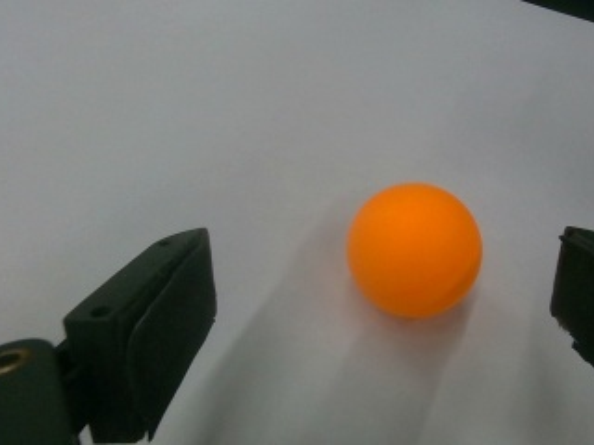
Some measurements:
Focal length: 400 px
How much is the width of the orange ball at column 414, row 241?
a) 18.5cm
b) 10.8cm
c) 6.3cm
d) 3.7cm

d

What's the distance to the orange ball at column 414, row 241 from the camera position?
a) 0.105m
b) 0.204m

a

